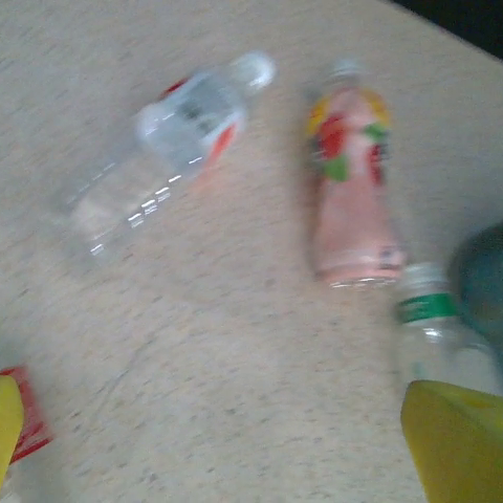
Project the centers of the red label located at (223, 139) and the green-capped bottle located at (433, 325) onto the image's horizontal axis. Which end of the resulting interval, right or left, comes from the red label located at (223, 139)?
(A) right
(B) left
(B)
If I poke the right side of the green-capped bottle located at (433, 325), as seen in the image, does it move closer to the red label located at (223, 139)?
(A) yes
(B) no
(A)
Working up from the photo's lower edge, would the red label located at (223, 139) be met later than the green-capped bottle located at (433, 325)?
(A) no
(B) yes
(B)
